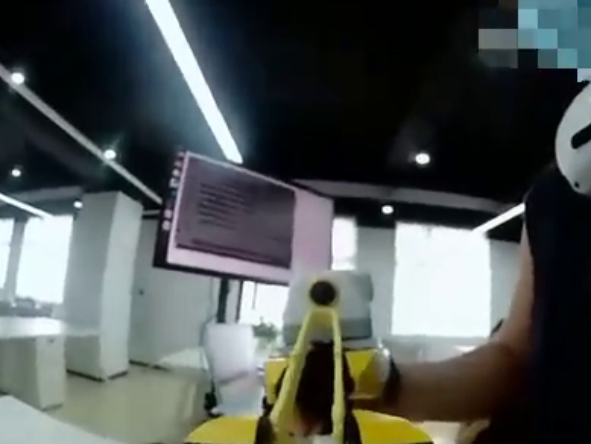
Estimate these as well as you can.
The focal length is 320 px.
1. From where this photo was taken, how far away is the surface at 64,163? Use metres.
3.44 m.
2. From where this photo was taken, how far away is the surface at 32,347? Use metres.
1.98 m.
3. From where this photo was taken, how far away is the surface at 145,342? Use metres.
4.35 m.
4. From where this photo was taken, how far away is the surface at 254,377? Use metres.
1.00 m.
